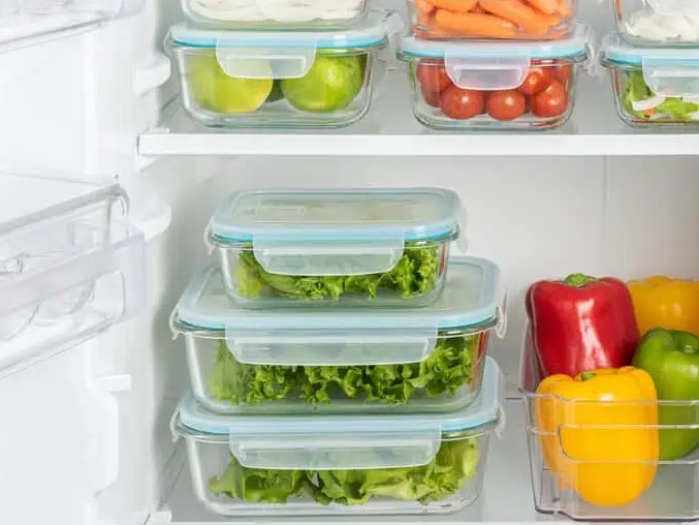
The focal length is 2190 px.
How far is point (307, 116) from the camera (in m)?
1.552
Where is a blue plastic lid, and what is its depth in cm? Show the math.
Position in the image: (345, 422)
Edge pixels: (178, 428), (500, 409)
Apparent size = sqrt((500 - 178)^2 + (428 - 409)^2) = 323 px
Physical size: about 22.9 cm
Distance from the camera = focal length * physical size / apparent size = 2190 * 22.9 / 323 = 155.3 cm
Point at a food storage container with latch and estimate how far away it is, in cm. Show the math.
Position in the image: (341, 350)
Edge pixels: (189, 357), (502, 335)
Apparent size = sqrt((502 - 189)^2 + (357 - 335)^2) = 314 px
Physical size: about 22.3 cm
Distance from the camera = focal length * physical size / apparent size = 2190 * 22.3 / 314 = 155.5 cm
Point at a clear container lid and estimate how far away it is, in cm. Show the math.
Position in the image: (344, 326)
Edge pixels: (173, 329), (502, 313)
Apparent size = sqrt((502 - 173)^2 + (329 - 313)^2) = 329 px
Physical size: about 23.2 cm
Distance from the camera = focal length * physical size / apparent size = 2190 * 23.2 / 329 = 154.4 cm
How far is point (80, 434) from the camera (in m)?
1.404
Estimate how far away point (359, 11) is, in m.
1.547
